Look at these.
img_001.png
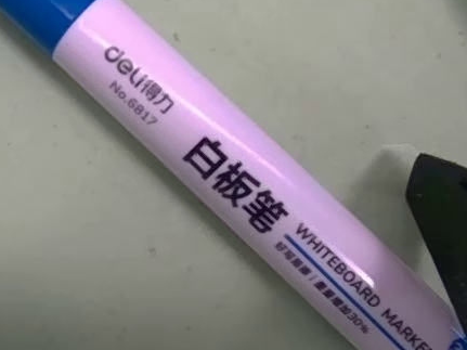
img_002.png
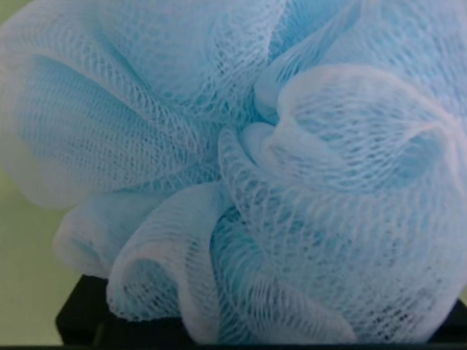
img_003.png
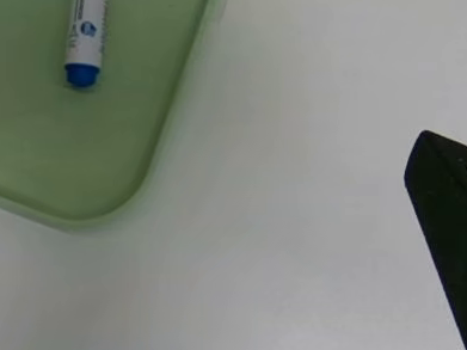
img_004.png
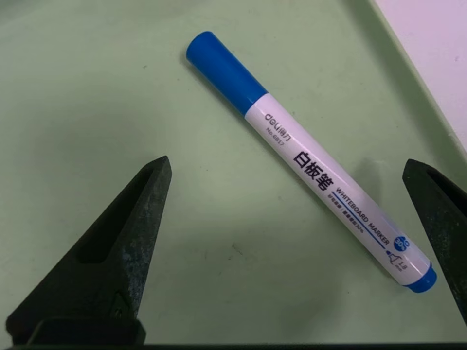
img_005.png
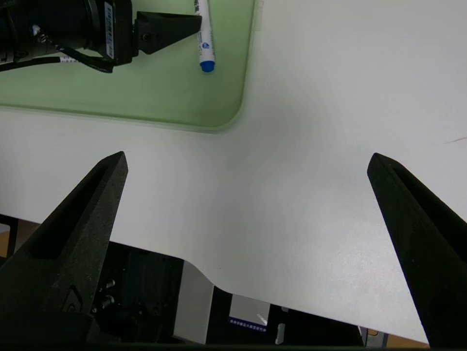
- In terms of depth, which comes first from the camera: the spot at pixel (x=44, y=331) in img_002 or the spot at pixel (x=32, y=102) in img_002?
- the spot at pixel (x=32, y=102) in img_002
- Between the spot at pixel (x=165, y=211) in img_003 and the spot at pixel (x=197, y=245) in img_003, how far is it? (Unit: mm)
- approx. 20mm
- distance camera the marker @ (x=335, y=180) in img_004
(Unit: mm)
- approx. 127mm
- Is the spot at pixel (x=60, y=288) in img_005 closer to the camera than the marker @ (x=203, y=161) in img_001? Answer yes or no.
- yes
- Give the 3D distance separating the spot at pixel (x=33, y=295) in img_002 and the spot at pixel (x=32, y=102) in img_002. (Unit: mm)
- approx. 102mm
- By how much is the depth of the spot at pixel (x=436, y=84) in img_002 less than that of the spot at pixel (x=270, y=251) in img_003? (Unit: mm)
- 271mm
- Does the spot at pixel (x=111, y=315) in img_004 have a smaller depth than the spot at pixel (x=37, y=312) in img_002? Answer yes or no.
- yes
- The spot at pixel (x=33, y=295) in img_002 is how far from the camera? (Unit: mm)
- approx. 140mm
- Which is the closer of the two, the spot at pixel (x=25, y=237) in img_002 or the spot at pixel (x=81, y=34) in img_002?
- the spot at pixel (x=81, y=34) in img_002
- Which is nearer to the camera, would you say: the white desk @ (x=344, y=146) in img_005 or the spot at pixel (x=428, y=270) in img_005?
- the spot at pixel (x=428, y=270) in img_005
